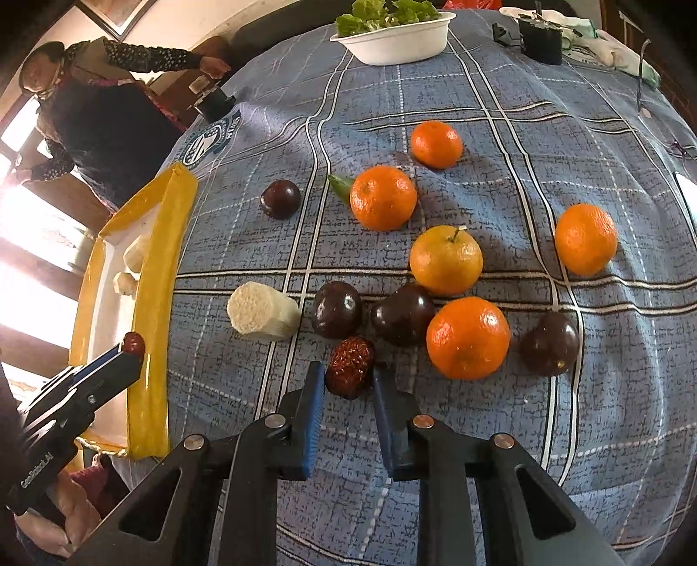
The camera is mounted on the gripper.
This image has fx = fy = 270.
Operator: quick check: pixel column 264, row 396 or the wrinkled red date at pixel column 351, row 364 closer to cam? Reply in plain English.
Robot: Looking at pixel column 264, row 396 and the wrinkled red date at pixel column 351, row 364, the camera sits closer to the wrinkled red date at pixel column 351, row 364.
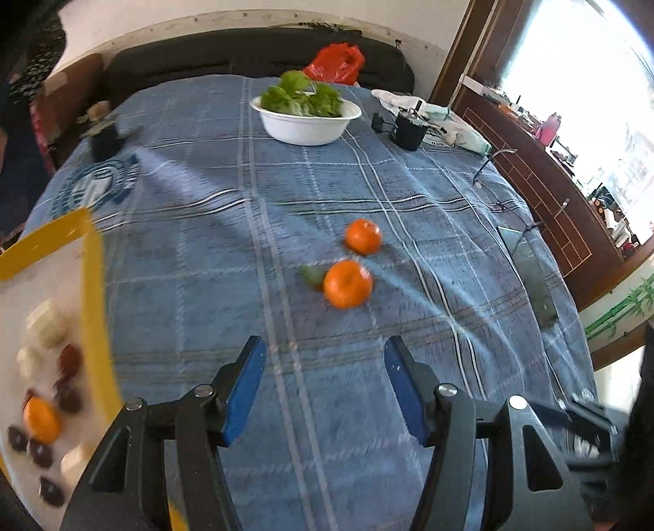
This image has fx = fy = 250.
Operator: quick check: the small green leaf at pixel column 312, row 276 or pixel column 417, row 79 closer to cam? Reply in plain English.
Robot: Looking at the small green leaf at pixel column 312, row 276 and pixel column 417, row 79, the camera sits closer to the small green leaf at pixel column 312, row 276.
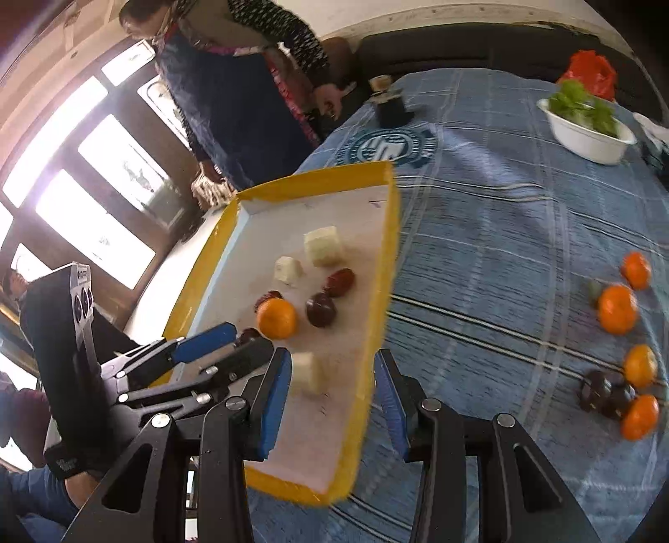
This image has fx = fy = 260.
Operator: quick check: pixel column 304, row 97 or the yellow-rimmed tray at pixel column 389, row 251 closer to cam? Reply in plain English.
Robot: Looking at pixel column 304, row 97 and the yellow-rimmed tray at pixel column 389, row 251, the camera sits closer to the yellow-rimmed tray at pixel column 389, row 251.
